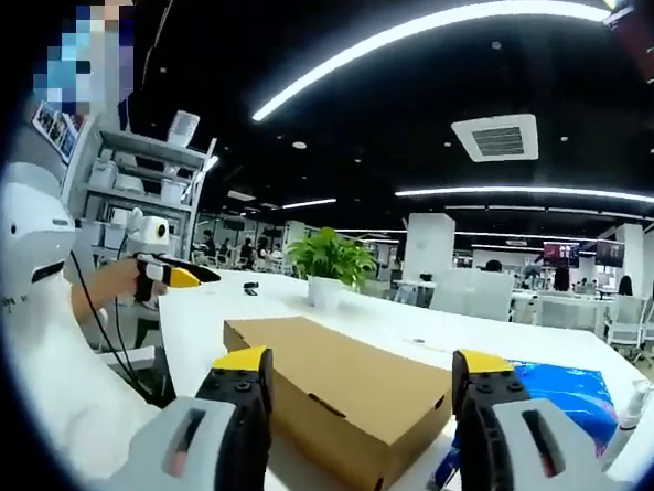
**depth of the surface at x=216, y=236**
Somewhere near 5.73 meters.

**How far would I have to move to get from the surface at x=216, y=236 to the surface at x=325, y=257 in a straight line?**
Best guess: 5.68 meters.

**Please tell me the depth of the surface at x=236, y=214 as seen from the camera.**
The surface at x=236, y=214 sits about 5.84 meters away.

**Which of the surface at x=341, y=130 and the surface at x=325, y=257 is the camera farther from?**
That's the surface at x=341, y=130.

**Give the depth of the surface at x=324, y=92 relative to the camera.**
Roughly 2.18 meters from the viewpoint.

**Which is nearer to us in this shot, the surface at x=484, y=397 or the surface at x=330, y=114?**
the surface at x=484, y=397

